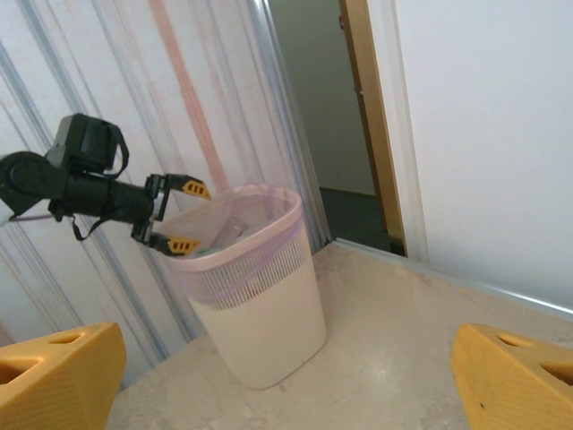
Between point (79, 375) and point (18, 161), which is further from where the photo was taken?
point (18, 161)

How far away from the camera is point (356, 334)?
2.278 feet

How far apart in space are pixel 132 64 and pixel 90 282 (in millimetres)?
457

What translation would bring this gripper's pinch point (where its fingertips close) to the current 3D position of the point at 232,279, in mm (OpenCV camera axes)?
(-78, 65, 427)

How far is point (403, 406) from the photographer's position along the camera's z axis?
536 millimetres

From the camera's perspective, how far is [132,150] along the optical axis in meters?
0.738

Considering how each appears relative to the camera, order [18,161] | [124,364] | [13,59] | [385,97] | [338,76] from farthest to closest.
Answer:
1. [338,76]
2. [385,97]
3. [13,59]
4. [18,161]
5. [124,364]

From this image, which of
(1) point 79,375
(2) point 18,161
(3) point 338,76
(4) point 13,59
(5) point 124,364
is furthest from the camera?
(3) point 338,76

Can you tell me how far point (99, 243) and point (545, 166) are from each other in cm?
85.6

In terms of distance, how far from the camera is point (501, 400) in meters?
0.073

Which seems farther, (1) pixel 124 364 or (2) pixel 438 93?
(2) pixel 438 93

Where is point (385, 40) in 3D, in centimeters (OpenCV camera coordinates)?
(21.1, -36.0, 73.2)

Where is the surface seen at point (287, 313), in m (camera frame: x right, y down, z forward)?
(0.006, 0.170, 0.600)

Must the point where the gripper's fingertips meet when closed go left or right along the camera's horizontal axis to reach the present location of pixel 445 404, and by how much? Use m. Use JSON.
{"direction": "right", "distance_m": 0.239}

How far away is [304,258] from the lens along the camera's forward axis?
609 millimetres

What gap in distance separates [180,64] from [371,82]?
43.0 centimetres

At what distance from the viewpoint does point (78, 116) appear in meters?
0.445

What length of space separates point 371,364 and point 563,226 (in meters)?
0.422

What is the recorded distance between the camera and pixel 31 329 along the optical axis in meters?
0.677

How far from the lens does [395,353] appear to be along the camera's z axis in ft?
2.064

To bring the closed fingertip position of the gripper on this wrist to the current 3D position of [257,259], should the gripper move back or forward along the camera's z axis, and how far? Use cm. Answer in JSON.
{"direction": "forward", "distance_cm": 43.7}

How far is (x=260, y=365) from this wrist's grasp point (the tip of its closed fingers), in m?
0.568

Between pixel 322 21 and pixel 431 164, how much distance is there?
7.394 feet

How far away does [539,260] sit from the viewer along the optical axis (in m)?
0.686

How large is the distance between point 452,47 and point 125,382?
3.214 feet

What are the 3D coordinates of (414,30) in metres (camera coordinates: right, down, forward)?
(0.252, -0.353, 0.679)
